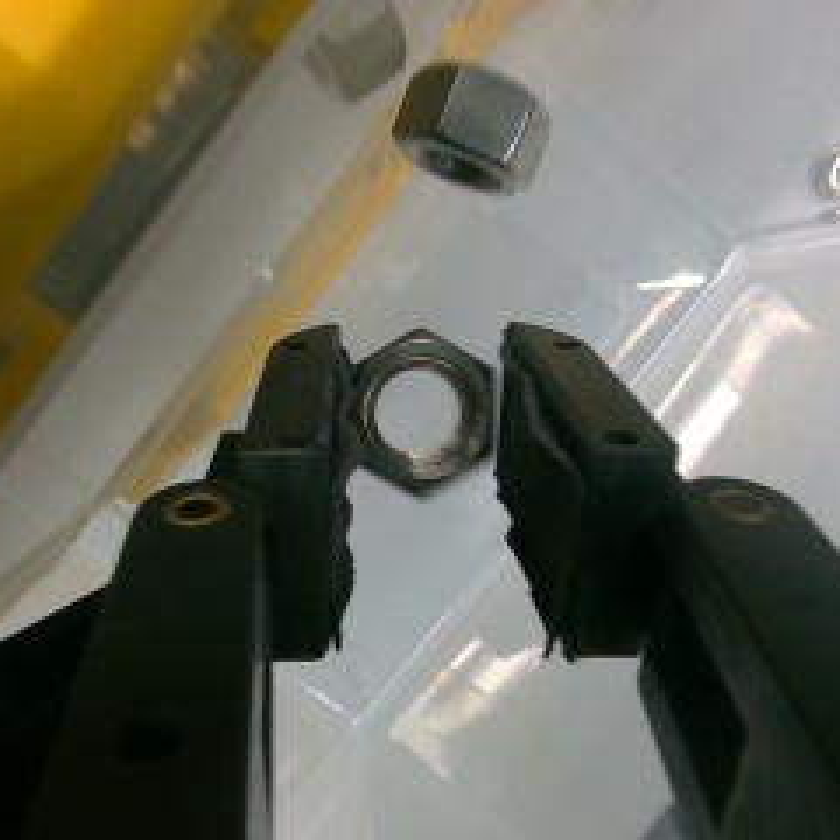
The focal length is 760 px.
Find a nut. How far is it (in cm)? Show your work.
Position in the image: (470, 131)
Edges: (404, 98), (540, 153)
Size in the image = √((540 − 404)² + (153 − 98)²) = 147 px
True size ≈ 2.2 cm
Depth = focal length × true size / size in the image = 760 × 2.2 / 147 = 11.4 cm
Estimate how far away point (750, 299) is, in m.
0.359
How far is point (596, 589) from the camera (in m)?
0.083
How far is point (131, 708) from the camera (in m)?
0.054
